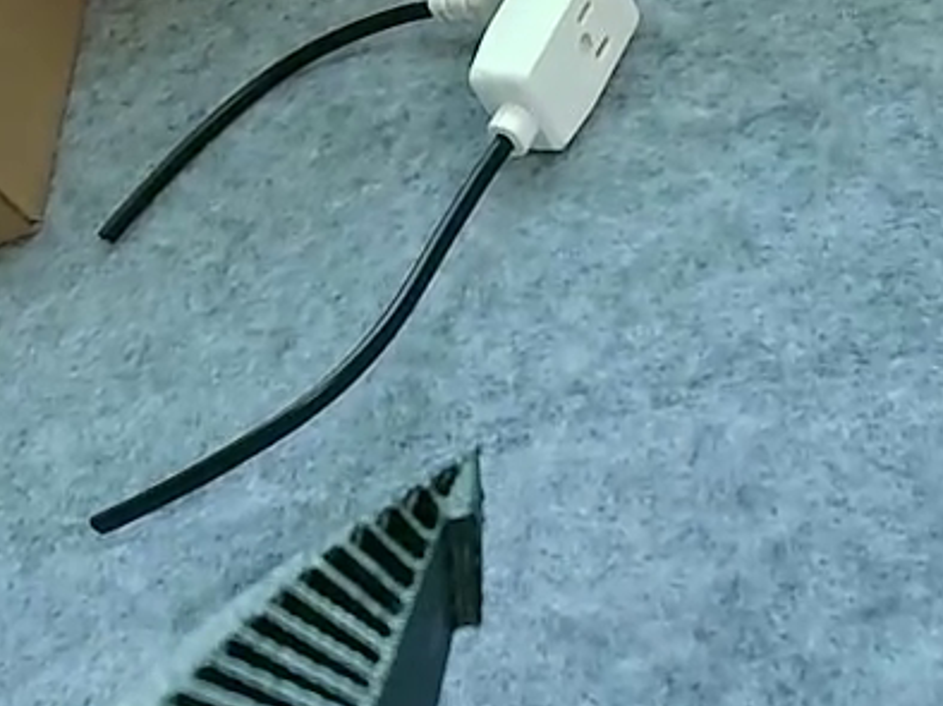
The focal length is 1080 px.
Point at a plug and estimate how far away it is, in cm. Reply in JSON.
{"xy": [566, 22], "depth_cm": 30.2}
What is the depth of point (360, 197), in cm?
33.2
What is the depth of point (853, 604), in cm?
20.5
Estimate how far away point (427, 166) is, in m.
0.331
